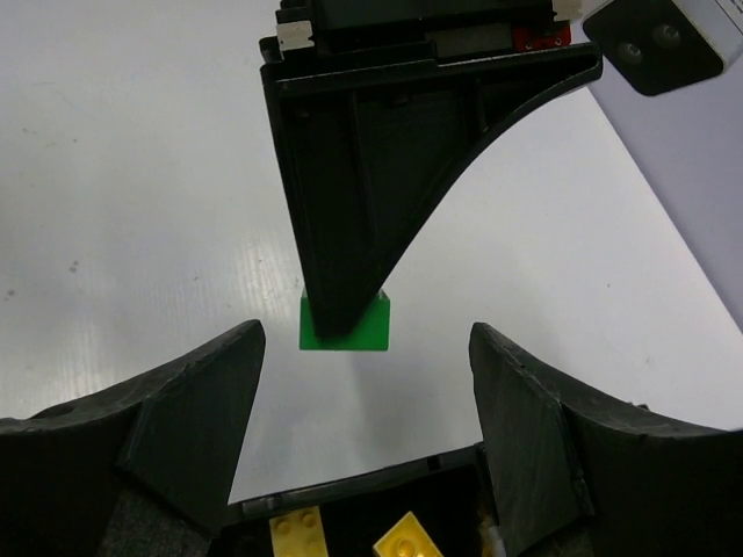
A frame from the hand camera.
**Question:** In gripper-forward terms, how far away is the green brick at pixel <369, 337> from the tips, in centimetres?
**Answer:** Approx. 0.7 cm

